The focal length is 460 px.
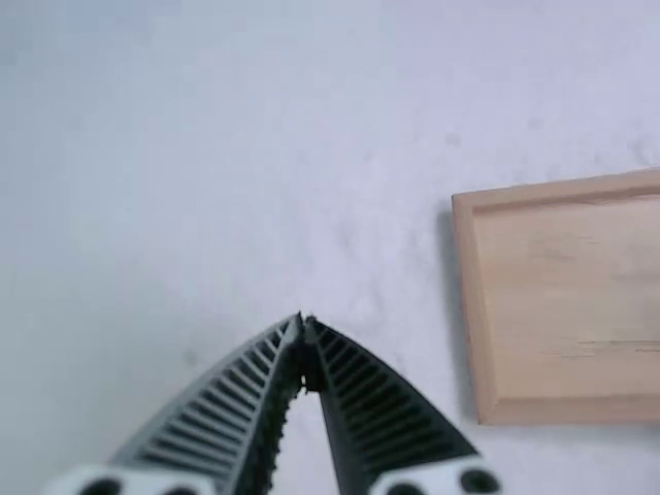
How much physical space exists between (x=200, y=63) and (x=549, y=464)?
0.336 meters

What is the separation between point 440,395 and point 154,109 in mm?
274

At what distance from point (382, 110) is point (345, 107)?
0.024 m

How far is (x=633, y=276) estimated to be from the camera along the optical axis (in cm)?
22.4

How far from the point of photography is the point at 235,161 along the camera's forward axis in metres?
0.302

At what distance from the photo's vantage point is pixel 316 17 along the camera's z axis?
0.351 m

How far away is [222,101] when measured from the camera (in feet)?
1.081

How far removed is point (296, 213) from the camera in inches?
10.79

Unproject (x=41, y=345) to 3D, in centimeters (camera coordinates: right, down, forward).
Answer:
(-16.2, 5.5, 26.4)

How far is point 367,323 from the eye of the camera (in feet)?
0.777

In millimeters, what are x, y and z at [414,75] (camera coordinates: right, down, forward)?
(56, -114, 309)

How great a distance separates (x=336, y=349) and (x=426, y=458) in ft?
0.124

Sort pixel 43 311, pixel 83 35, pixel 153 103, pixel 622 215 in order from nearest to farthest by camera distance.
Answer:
pixel 622 215, pixel 43 311, pixel 153 103, pixel 83 35

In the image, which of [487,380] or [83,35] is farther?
[83,35]

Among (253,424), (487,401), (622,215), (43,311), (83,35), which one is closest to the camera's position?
(253,424)

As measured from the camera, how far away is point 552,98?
0.924 feet

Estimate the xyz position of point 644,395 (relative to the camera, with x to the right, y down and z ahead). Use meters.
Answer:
(0.137, 0.064, 0.203)

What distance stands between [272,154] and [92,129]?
14.4 centimetres

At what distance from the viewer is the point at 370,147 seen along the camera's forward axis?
28.7 centimetres

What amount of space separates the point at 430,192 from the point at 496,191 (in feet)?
0.117

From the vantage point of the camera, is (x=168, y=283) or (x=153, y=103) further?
(x=153, y=103)

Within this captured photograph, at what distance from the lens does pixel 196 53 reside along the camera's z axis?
358mm

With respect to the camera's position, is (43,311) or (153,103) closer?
(43,311)
